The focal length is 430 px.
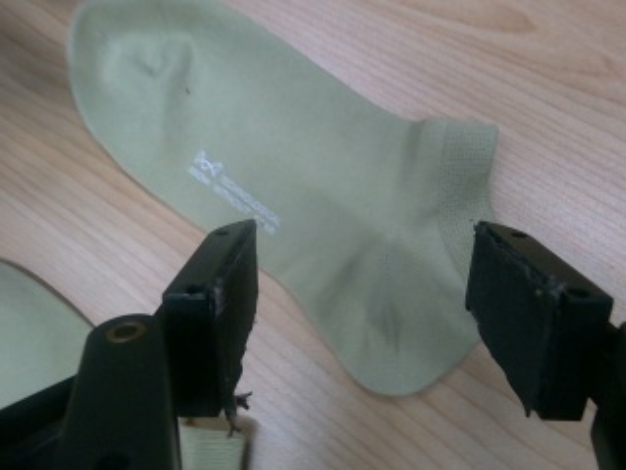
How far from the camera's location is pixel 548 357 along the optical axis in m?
0.07

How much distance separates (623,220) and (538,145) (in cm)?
4.0

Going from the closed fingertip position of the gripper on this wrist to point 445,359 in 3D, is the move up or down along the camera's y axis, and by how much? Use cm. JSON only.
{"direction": "down", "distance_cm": 3.8}

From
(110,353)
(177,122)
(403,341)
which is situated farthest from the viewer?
(177,122)

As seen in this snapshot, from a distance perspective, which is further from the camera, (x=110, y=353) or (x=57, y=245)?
(x=57, y=245)

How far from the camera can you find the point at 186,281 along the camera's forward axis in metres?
0.07

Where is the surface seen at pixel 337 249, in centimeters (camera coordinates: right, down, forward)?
(0.9, 0.5, 15.8)

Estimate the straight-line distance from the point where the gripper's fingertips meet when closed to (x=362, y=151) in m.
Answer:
0.06

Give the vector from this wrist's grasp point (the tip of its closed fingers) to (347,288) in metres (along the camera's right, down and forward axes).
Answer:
(0.001, 0.013, 0.044)

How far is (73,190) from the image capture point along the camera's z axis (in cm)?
17.3

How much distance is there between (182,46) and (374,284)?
0.12 meters

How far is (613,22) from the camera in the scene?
0.522 feet

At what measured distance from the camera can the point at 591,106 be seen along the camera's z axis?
156mm

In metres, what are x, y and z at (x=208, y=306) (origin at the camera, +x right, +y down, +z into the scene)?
(-0.017, 0.012, 0.069)

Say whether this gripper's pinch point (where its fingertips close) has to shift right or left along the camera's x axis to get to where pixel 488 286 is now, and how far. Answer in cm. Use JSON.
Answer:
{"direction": "right", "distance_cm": 2.7}

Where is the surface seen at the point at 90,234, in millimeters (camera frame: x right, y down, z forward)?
(-88, 0, 170)

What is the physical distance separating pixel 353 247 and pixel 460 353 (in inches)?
2.10

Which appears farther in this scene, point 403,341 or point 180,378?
point 403,341

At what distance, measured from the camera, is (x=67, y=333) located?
0.16 metres

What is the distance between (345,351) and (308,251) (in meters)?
0.04

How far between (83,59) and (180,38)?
4.3 centimetres

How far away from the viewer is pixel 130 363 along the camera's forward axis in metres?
0.06

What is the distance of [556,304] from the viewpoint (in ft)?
0.22

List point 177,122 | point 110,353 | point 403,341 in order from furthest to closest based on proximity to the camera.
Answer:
point 177,122
point 403,341
point 110,353

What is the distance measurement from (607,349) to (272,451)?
0.12 meters

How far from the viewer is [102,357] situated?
6.3 cm

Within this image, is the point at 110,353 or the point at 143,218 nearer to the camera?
the point at 110,353
